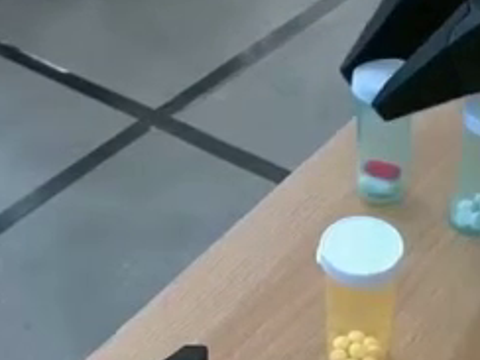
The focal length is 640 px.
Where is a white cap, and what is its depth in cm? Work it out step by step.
Position in the image: (359, 244)
Edge pixels: (317, 252), (402, 252)
Size in pixels = 402 - 317 = 85 px
Real size ≈ 2.7 cm
Depth = focal length · real size / size in pixels = 640 · 2.7 / 85 = 20.3 cm
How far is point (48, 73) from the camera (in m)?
2.28
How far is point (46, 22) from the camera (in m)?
2.55
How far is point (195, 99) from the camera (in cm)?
214.5
